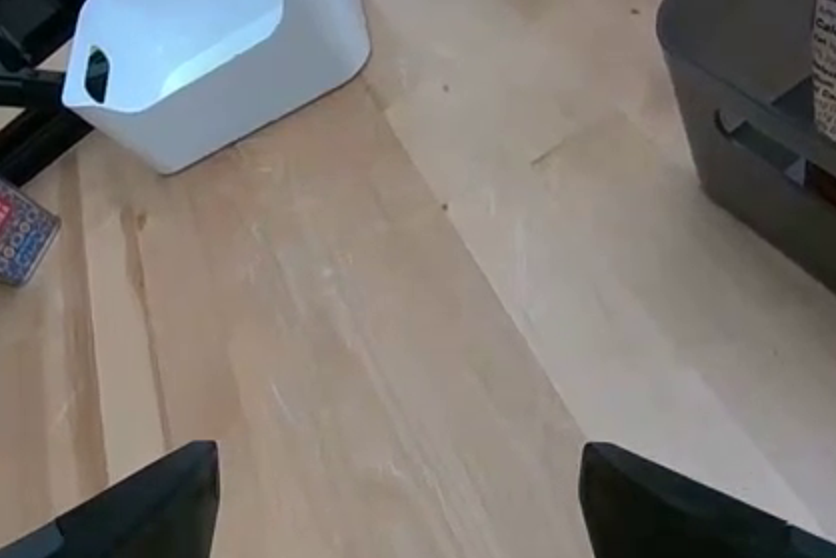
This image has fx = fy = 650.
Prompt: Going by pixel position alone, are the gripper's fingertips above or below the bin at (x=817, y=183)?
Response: below

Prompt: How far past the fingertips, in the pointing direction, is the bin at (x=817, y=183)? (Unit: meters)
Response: 0.105 m

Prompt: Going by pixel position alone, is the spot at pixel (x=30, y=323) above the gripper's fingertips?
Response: yes

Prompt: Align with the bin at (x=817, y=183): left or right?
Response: right

